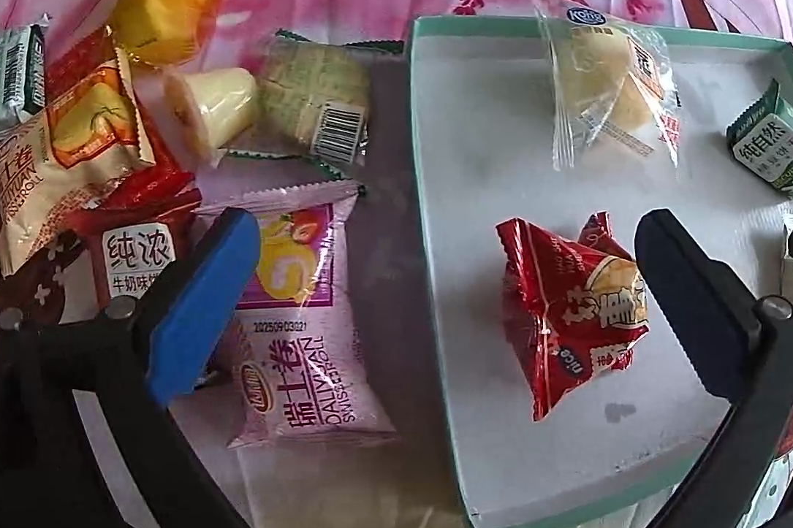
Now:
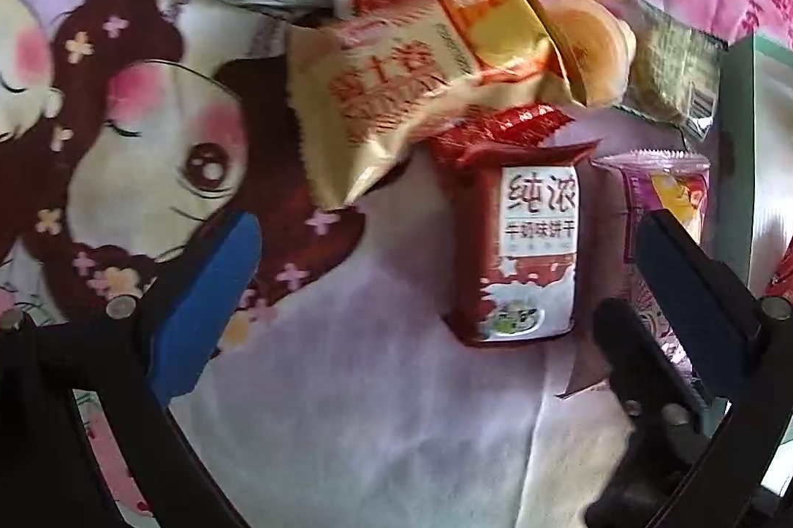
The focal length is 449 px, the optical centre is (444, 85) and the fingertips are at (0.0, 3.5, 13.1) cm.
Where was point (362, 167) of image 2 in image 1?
[13, 243]
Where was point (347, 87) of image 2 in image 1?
out of view
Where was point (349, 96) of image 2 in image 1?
out of view
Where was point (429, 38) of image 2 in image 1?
[33, 140]
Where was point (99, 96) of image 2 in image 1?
out of view
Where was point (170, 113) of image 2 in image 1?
out of view
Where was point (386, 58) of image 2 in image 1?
[11, 162]
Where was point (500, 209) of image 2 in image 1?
[106, 267]
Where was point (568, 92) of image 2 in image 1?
[144, 155]
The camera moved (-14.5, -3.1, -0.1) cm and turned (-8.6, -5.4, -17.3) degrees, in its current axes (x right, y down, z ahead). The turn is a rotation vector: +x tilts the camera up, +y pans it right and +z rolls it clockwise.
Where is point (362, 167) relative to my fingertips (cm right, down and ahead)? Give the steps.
In image 1: (13, 243)
Lens distortion: too large to triangulate
Depth by eye ~ 12.6 cm
Right of the camera = (x - centre x) * depth / focal length = (362 - 444) * 12.6 / 449 = -2.3 cm
Down from the camera = (y - centre y) * depth / focal length = (167 - 85) * 12.6 / 449 = 2.3 cm
Offset = (right, down, depth) - fingertips = (-2.3, 2.3, 12.6) - (0.0, 3.5, 13.1) = (-2.3, -1.2, -0.5) cm
Would closing now pinch that exact spot? maybe
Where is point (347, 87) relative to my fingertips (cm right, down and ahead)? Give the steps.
In image 1: out of view, so can't triangulate
Depth by eye ~ 12.9 cm
Right of the camera = (x - centre x) * depth / focal length = (347 - 444) * 12.9 / 449 = -2.8 cm
Down from the camera = (y - centre y) * depth / focal length = (87 - 85) * 12.9 / 449 = 0.1 cm
Offset = (right, down, depth) - fingertips = (-2.8, 0.1, 12.9) - (0.0, 3.5, 13.1) = (-2.8, -3.4, -0.2) cm
Would closing now pinch that exact spot? no
